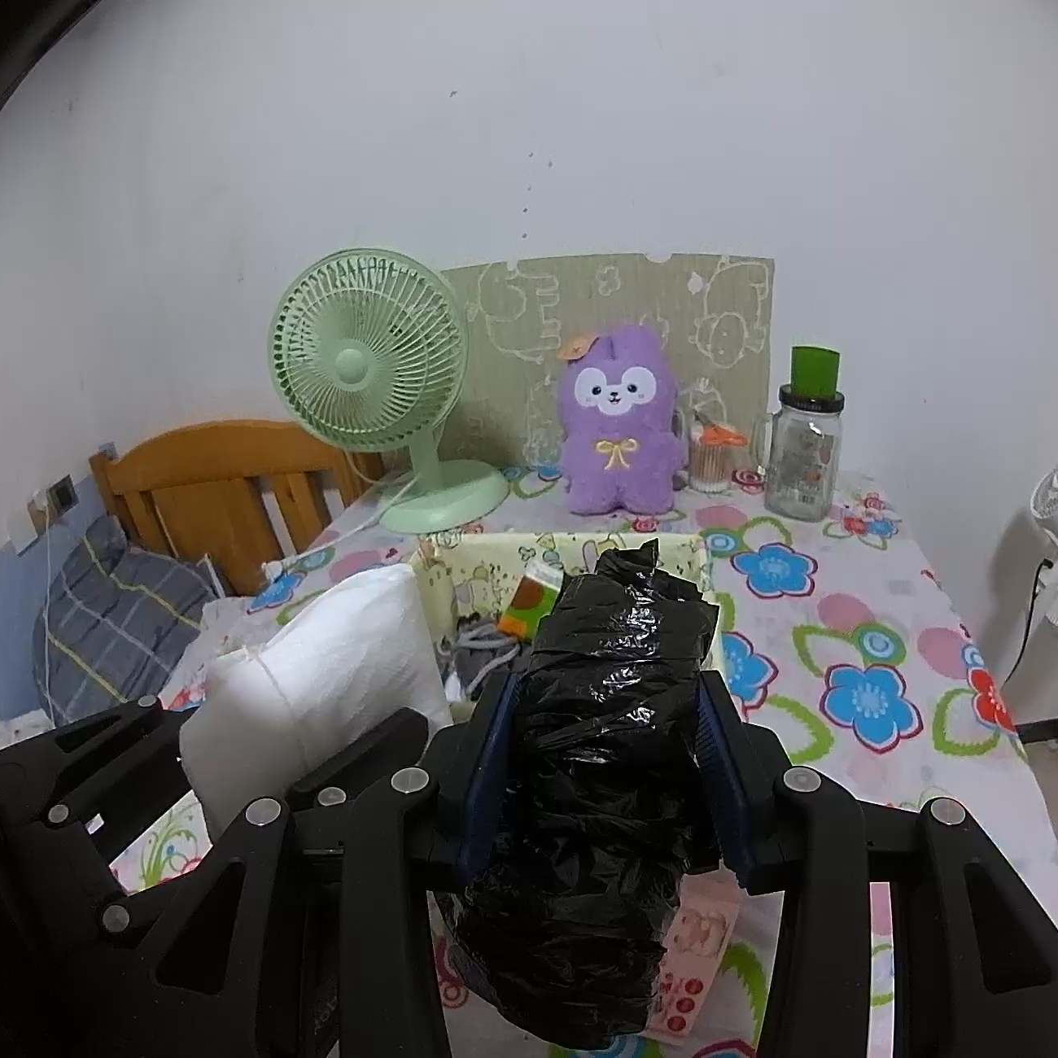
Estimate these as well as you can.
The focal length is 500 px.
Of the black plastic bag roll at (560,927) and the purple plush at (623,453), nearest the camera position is the black plastic bag roll.
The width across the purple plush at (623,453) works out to 123 millimetres.
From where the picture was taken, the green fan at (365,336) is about 393 millimetres away.
